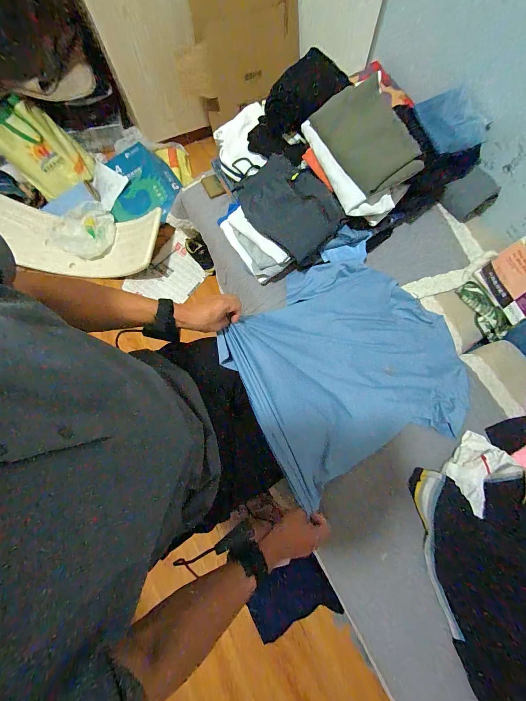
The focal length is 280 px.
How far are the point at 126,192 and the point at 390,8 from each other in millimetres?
1125

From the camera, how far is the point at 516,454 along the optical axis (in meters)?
0.597

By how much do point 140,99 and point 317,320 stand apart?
132.3cm

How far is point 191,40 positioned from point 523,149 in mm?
1167

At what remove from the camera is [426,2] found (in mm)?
710

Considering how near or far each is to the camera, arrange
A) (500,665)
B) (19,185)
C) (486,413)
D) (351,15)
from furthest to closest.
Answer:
(19,185)
(351,15)
(486,413)
(500,665)

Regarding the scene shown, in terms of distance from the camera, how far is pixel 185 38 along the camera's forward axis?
103.7 centimetres

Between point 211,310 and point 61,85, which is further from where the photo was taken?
point 61,85

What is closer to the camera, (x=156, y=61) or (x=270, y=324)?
(x=270, y=324)

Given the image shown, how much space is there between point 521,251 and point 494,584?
2.457 ft

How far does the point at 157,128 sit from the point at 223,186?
80.7 centimetres

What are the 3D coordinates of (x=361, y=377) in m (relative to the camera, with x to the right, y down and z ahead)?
(0.234, 0.064, 0.669)

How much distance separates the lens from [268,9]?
3.148 ft

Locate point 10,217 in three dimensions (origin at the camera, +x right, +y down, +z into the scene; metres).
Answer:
(-1.077, -0.566, 1.194)

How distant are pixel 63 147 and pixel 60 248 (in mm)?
471

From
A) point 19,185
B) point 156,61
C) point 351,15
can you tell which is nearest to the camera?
point 351,15

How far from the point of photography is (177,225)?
1.015m

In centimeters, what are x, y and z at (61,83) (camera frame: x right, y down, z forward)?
(-80.2, -106.6, 111.7)

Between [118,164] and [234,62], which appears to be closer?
[234,62]

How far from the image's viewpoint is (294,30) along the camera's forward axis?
1.012m

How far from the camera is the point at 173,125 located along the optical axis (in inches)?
50.84

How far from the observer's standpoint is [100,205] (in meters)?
1.226

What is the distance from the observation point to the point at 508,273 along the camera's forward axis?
71.6 cm
